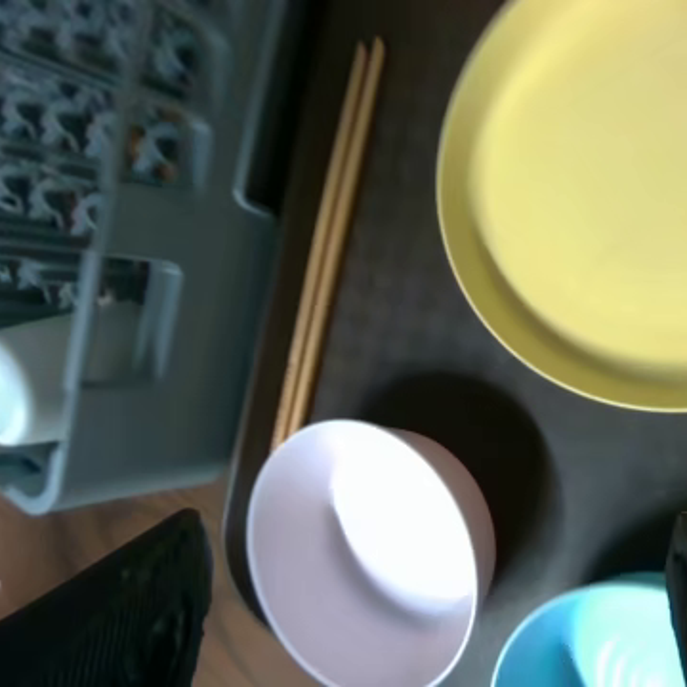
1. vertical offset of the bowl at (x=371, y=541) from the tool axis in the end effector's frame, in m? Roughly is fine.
down: 0.15 meters
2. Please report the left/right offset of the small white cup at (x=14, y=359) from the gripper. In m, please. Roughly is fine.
left: 0.20 meters
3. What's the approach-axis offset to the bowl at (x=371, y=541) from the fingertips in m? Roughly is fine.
about 0.17 meters
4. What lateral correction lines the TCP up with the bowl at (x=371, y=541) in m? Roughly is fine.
left: 0.03 meters
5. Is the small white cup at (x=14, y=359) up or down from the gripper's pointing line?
down
